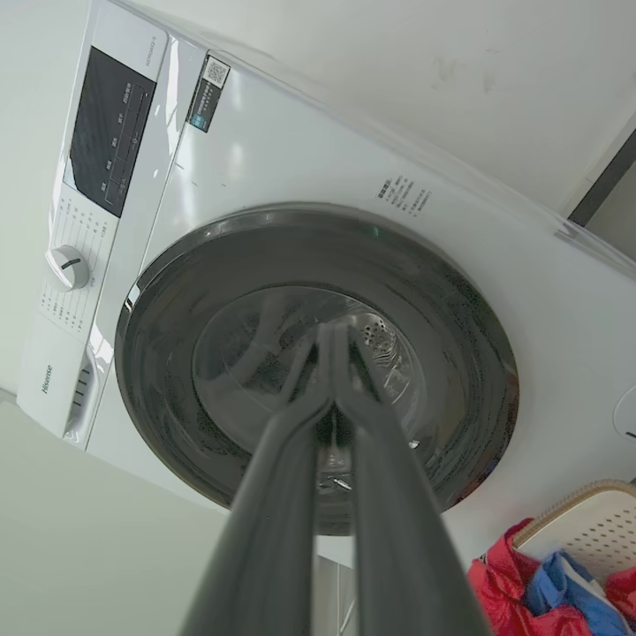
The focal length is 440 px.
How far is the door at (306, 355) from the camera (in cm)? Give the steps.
Real size ≈ 45.6 cm
Edges: (117, 355), (513, 355)
Size in the image = 513 - 117 = 396 px
Depth = focal length × real size / size in the image = 440 × 45.6 / 396 = 50.7 cm
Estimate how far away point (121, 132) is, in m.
0.456
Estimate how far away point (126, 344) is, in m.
0.519
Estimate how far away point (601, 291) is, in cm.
46.1
